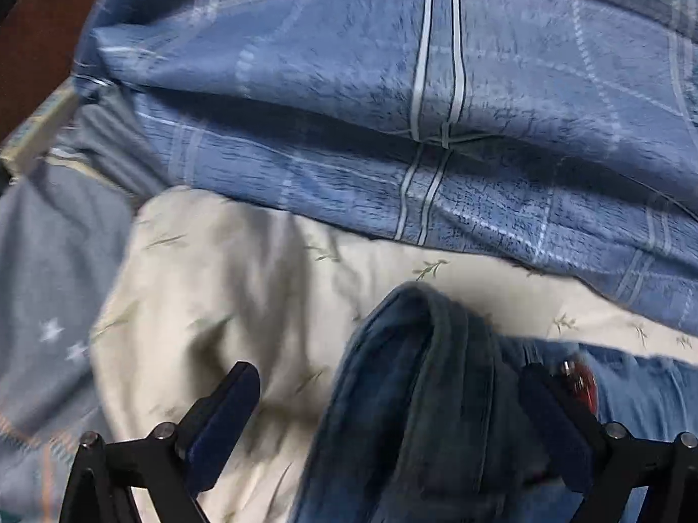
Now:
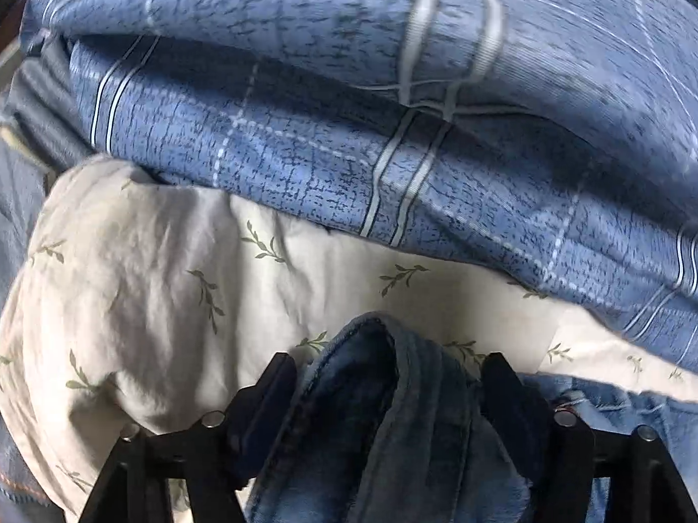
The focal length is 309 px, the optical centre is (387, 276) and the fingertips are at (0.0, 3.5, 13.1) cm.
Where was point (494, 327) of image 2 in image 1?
[506, 303]
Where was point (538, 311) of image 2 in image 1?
[541, 289]
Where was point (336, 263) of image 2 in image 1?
[378, 261]
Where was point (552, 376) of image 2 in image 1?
[560, 343]
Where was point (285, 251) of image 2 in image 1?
[339, 255]
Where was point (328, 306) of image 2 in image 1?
[374, 293]
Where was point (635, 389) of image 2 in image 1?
[643, 353]
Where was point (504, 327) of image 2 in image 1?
[516, 304]
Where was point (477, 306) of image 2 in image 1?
[491, 289]
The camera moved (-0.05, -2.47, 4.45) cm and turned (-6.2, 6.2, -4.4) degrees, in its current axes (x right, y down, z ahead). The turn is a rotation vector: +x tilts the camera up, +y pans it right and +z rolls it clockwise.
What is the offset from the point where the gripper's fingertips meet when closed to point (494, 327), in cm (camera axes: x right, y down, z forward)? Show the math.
In image 1: (506, 303)
Lens distortion: small
Without the rotation = (506, 303) rotated by (6.2, -6.2, 4.4) degrees = (467, 277)
Shift in y = 277 - 327 = -50 px
Pixels from centre = 277 - 276 = 1 px
Depth = (focal length · move down - pixels from centre · move ahead) / shift = (309 · (-2.47) - 1 · 4.45) / (-50) = (-763.23 - 4.45) / (-50) = -767.68 / (-50) = 15.4 cm
Right of the camera ≈ 5.6 cm
Down from the camera ≈ 2.7 cm
From the fingertips = (right, down, depth) - fingertips = (5.6, 2.7, 15.4) - (0.0, 3.5, 13.1) = (5.6, -0.8, 2.3) cm
Between the fingers? no
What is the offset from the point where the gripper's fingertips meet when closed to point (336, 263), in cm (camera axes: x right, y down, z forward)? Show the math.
In image 1: (378, 261)
Lens distortion: small
Without the rotation = (378, 261) rotated by (6.2, -6.2, 4.4) degrees = (347, 225)
Shift in y = 225 - 263 = -38 px
Pixels from centre = 225 - 276 = -51 px
Depth = (focal length · move down - pixels from centre · move ahead) / shift = (309 · (-2.47) - (-51) · 4.45) / (-38) = (-763.23 - (-226.95)) / (-38) = -536.28 / (-38) = 14.1 cm
Right of the camera = (x - centre x) · depth / focal length = (336 - 387) · 14.1 / 309 = -2.3 cm
Down from the camera = (y - centre y) · depth / focal length = (263 - 276) · 14.1 / 309 = -0.6 cm
From the fingertips = (right, down, depth) - fingertips = (-2.3, -0.6, 14.1) - (0.0, 3.5, 13.1) = (-2.3, -4.1, 1.0) cm
Between the fingers? no
